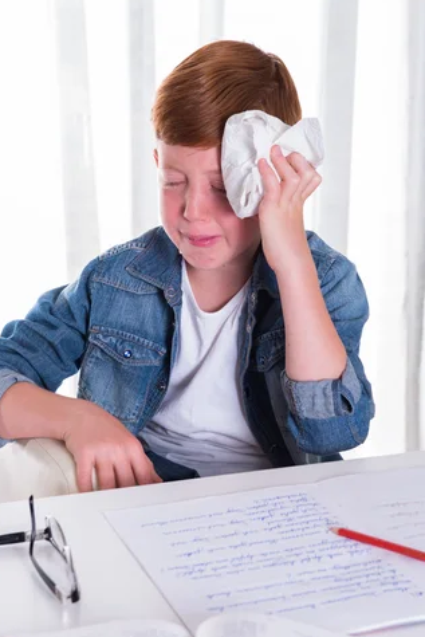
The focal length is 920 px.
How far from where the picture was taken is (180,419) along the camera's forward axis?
130 cm

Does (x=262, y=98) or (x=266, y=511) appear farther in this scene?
(x=262, y=98)

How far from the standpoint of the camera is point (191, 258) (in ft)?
3.92

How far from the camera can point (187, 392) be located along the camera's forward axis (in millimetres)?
1298

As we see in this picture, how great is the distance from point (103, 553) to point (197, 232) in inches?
19.8

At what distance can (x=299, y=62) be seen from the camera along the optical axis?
208cm

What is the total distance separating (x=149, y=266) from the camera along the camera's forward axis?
1.32m

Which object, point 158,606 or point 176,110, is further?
point 176,110

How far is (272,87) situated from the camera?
3.97 feet

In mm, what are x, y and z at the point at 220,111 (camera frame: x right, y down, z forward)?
(10, -255, 1134)

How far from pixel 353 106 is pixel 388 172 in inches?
7.1

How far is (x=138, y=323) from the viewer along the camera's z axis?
1295 mm

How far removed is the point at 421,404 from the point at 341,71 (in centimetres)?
84

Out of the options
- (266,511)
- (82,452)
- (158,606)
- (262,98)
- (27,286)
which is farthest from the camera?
(27,286)

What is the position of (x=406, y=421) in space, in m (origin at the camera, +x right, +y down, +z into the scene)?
(0.49, 0.26, 2.31)

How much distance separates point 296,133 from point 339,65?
107 centimetres

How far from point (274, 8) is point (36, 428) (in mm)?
1298

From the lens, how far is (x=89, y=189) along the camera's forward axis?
194 cm

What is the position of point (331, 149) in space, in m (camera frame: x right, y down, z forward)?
(0.28, -0.39, 2.13)

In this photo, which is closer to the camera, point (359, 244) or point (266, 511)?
point (266, 511)

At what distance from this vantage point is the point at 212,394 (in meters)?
1.30

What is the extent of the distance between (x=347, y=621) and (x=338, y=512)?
0.19 m

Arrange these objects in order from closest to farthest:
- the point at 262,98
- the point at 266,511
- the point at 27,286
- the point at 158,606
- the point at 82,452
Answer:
the point at 158,606 → the point at 266,511 → the point at 82,452 → the point at 262,98 → the point at 27,286
